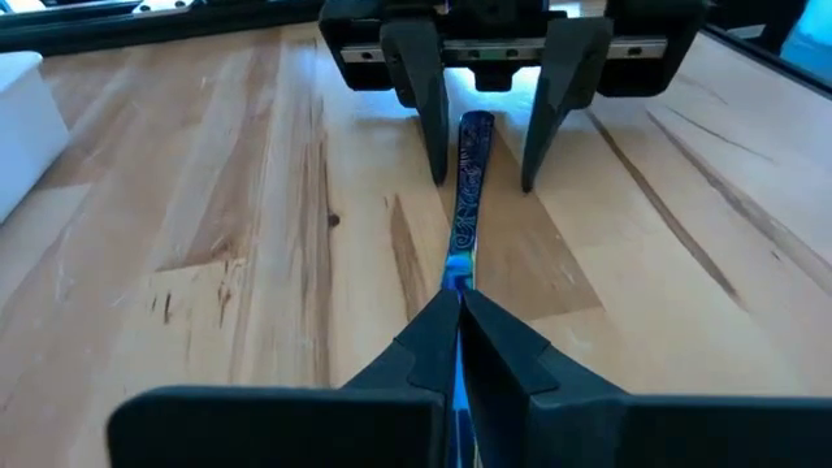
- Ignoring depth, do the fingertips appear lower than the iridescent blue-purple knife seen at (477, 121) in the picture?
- yes
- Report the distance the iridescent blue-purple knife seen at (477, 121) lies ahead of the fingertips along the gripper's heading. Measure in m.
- 0.140 meters
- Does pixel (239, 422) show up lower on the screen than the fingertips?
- yes
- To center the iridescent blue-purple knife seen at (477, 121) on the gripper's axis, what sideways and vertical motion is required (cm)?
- right 2.1 centimeters, up 3.7 centimeters
